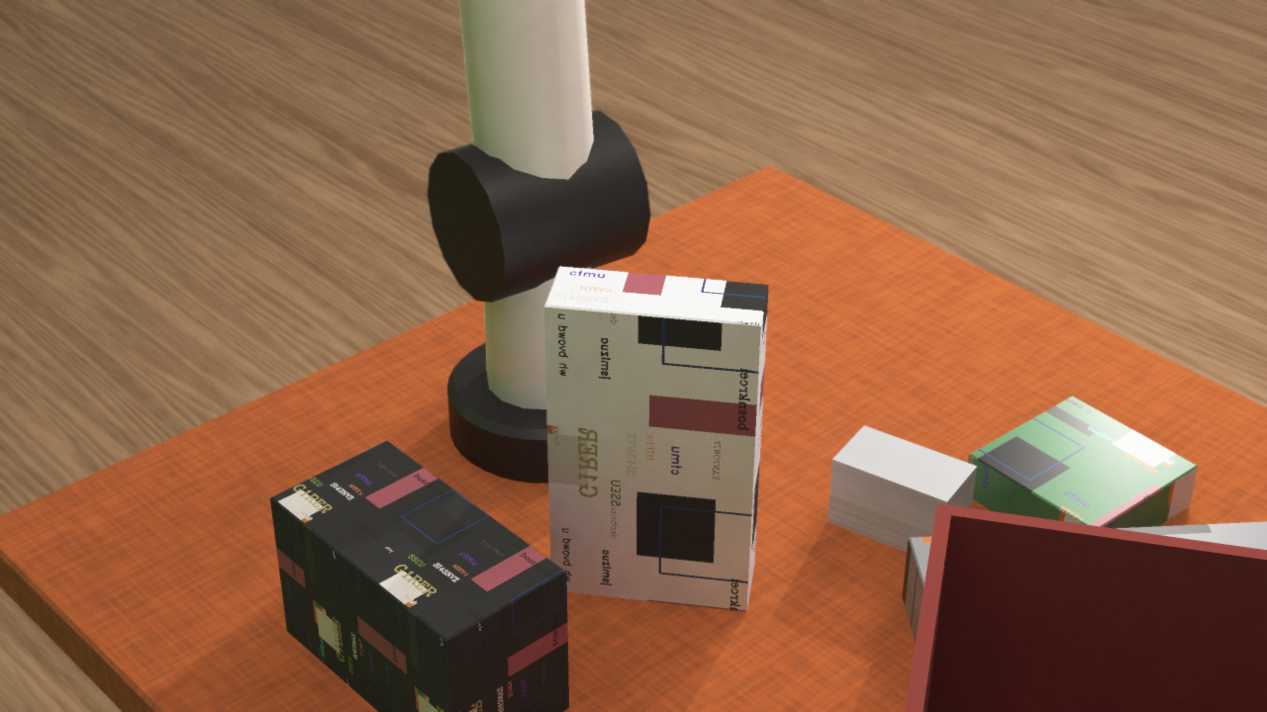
Depth of the block near <894, 488> from the viewer, in cm? -> approximately 94.2 centimetres
What's the camera's distance to point <274, 1>, in cm? -> approximately 371.8 centimetres
I'd like to know the distance between the block near <894, 488> and point <40, 504>. (Unit: cm) -> approximately 43.6 centimetres
Find the distance between the box near <654, 434> and the camera. (Unit: cm) -> approximately 86.9 centimetres
Depth estimate for point <287, 508>, please. (Unit: cm) -> approximately 85.4 centimetres
How far off is point <1139, 696> from whoever took this picture, in cm? -> approximately 82.0 centimetres
